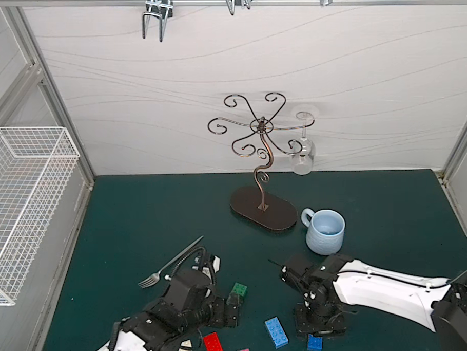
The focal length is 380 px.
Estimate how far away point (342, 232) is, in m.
0.998
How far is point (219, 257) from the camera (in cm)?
79.6
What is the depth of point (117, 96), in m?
1.058
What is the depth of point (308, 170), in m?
1.025
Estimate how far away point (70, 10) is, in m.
0.866
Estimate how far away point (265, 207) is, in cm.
112.8
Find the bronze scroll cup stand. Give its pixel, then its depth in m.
(257, 208), 1.130 m
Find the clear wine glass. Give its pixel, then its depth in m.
(303, 155), 1.005 m
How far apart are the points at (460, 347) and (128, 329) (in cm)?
47.1
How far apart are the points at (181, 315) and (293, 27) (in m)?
0.699
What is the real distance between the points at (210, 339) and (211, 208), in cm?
41.8
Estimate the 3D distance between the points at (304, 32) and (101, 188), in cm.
78.5
